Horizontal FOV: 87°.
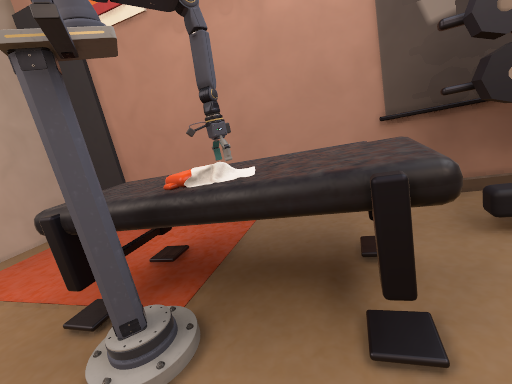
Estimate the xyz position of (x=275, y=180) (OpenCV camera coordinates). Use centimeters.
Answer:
(5.5, -3.2, 75.9)

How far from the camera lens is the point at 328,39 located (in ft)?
5.813

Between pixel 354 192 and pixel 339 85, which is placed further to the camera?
pixel 339 85

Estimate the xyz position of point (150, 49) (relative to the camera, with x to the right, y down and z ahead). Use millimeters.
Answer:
(-855, -1155, 2187)

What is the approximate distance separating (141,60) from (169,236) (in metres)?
1.473

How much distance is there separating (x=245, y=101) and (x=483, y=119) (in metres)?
1.541

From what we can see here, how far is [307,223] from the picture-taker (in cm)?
174.7

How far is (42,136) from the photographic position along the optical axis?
0.705 m

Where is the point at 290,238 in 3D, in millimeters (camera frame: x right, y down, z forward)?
(202, 272, 1579)

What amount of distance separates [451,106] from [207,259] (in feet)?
5.615

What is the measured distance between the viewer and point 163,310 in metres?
0.953

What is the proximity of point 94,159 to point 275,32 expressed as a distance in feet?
6.749

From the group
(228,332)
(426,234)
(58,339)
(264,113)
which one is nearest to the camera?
(228,332)

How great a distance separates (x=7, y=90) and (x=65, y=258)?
245.0 centimetres

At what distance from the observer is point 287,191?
2.378 ft

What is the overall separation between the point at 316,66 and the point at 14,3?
2.850 metres

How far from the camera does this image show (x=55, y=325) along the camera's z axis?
1.203 meters

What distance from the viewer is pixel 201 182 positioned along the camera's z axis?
37.34 inches

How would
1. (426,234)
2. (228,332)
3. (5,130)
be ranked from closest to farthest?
(228,332) → (426,234) → (5,130)

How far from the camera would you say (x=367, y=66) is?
1.746 meters

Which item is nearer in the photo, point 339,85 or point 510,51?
point 510,51

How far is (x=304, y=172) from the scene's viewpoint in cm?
76.5

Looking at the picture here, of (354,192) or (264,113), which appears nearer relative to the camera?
(354,192)
